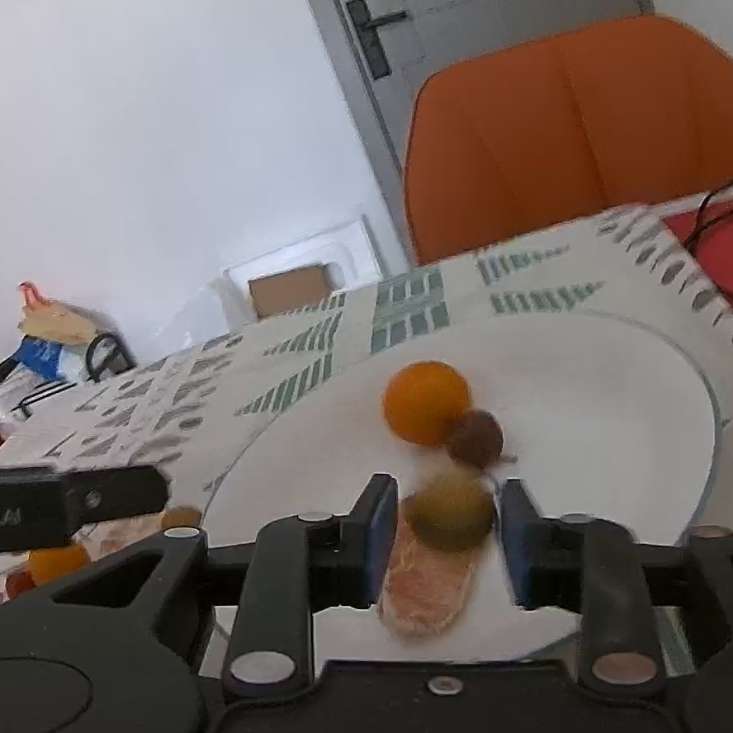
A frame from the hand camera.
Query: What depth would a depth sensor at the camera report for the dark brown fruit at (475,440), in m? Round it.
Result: 0.26 metres
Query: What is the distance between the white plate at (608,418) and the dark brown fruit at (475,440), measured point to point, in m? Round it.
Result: 0.06 metres
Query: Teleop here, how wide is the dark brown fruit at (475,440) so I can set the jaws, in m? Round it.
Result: 0.02 metres
